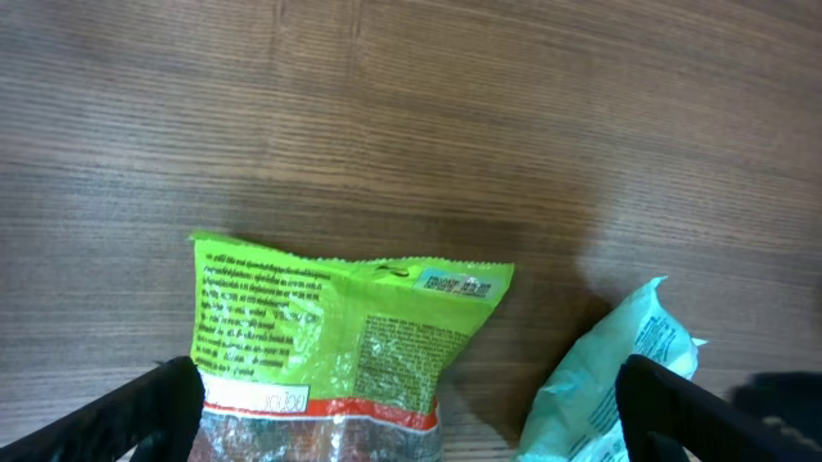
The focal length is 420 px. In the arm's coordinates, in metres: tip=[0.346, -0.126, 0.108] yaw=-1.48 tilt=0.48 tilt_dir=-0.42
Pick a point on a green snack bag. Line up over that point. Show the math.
Green snack bag: at (329, 335)
Spot straight below the gripper: (358, 300)
Gap right in the image ≈ -0.013 m
Gap up in the image ≈ -0.014 m
Image right, in the arm's axes = (cos(yaw), sin(yaw)) = (cos(-1.48), sin(-1.48)) = (0.091, -0.996)
Image up, in the arm's axes = (-sin(yaw), cos(yaw)) = (0.996, 0.091)
Move = gap right * image right + gap up * image up = -0.013 * (0.091, -0.996) + (-0.014) * (0.996, 0.091) = (-0.015, 0.012) m
New position = tip + move = (0.346, -0.126) + (-0.015, 0.012) = (0.331, -0.114) m
Length of the move = sqrt((-0.015)^2 + 0.012^2) = 0.019 m
Already lined up (within 0.02 m)? 0.019 < 0.02, so yes
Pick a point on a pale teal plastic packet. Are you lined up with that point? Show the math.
Pale teal plastic packet: at (572, 431)
Spot straight below the gripper: (358, 300)
Gap right in the image ≈ 0.109 m
Gap up in the image ≈ -0.073 m
Image right, in the arm's axes = (cos(yaw), sin(yaw)) = (cos(-1.48), sin(-1.48)) = (0.091, -0.996)
Image up, in the arm's axes = (-sin(yaw), cos(yaw)) = (0.996, 0.091)
Move = gap right * image right + gap up * image up = 0.109 * (0.091, -0.996) + (-0.073) * (0.996, 0.091) = (-0.063, -0.115) m
New position = tip + move = (0.346, -0.126) + (-0.063, -0.115) = (0.283, -0.241) m
Length of the move = sqrt((-0.063)^2 + (-0.115)^2) = 0.131 m
Lined up (within 0.02 m)? 0.131 >= 0.02, so no
